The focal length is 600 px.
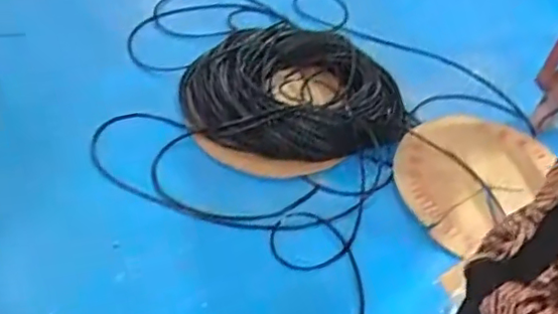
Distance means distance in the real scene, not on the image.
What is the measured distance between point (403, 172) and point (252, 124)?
0.39 meters

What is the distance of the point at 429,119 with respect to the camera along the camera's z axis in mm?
1612

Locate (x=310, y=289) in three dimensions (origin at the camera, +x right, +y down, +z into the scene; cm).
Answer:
(6.7, 28.0, 128.0)

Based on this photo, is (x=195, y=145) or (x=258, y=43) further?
(x=258, y=43)

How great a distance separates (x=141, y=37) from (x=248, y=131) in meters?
0.48

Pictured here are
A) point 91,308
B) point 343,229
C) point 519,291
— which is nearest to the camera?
point 519,291

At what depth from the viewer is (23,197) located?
1.46m

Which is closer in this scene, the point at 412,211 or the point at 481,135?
the point at 412,211

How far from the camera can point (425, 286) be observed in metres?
1.29

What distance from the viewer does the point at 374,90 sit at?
1.54m

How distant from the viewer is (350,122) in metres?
1.50

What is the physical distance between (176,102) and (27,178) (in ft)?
1.37

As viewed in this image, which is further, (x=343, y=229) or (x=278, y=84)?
(x=278, y=84)

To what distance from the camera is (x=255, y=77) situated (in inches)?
63.75

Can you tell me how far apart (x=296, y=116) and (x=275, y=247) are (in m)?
0.33

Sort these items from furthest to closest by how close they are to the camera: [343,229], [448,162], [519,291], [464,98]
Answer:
[464,98], [448,162], [343,229], [519,291]

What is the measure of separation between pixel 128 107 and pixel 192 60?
0.28m

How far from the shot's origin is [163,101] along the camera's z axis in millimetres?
1533

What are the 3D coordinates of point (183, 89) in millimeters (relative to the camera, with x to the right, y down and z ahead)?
(-254, -181, 1571)

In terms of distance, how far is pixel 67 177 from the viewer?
1503 mm

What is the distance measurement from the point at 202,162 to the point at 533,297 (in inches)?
44.37

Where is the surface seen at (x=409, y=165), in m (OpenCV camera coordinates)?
(0.325, 0.020, 1.503)

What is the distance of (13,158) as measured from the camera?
1.46m
